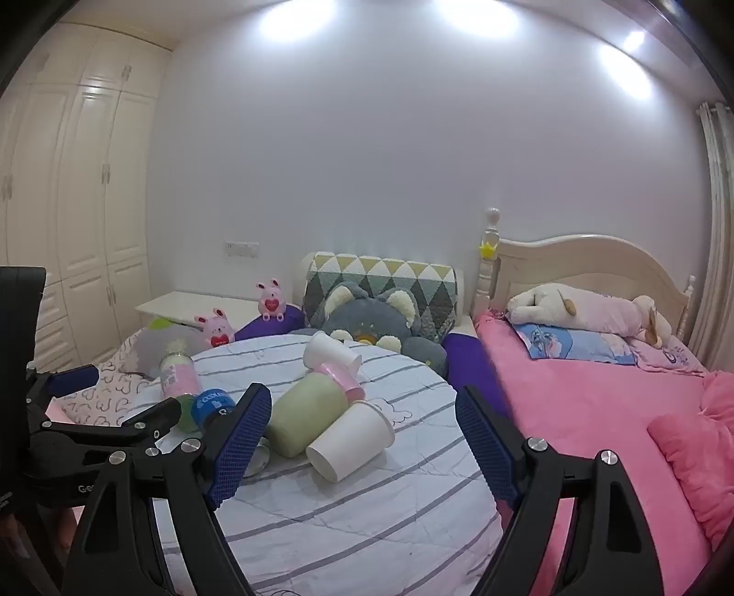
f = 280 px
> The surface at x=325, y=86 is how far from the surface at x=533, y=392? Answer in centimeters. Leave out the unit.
155.8
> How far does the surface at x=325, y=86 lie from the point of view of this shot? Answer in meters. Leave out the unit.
1.059
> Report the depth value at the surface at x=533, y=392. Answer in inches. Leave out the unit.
27.1
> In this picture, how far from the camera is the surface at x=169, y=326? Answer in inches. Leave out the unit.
45.6
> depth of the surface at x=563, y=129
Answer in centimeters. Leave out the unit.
89.1
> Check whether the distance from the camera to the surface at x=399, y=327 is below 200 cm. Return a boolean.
true
